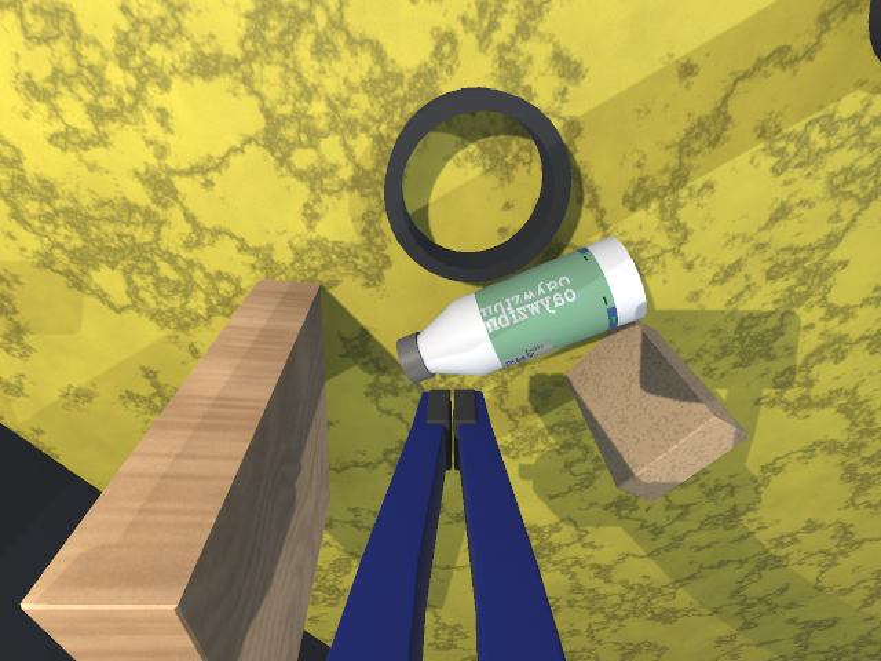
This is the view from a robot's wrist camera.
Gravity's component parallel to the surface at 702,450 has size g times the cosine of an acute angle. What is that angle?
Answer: 90°
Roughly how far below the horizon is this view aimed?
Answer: 56°
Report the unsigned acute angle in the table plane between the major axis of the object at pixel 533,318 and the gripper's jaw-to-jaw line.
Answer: 22°
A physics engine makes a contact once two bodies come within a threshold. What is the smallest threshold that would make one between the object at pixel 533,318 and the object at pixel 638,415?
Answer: 2.1cm
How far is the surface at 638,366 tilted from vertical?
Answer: 0°
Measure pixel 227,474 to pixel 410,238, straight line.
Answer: 13.2cm
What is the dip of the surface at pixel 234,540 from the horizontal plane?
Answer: 90°
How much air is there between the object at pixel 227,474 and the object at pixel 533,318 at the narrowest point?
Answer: 4.9cm
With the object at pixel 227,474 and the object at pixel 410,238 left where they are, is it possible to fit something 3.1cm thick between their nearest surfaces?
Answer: yes
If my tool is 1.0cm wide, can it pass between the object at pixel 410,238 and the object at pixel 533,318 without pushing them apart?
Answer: no
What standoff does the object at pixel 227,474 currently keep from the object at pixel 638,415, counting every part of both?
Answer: 17.5cm
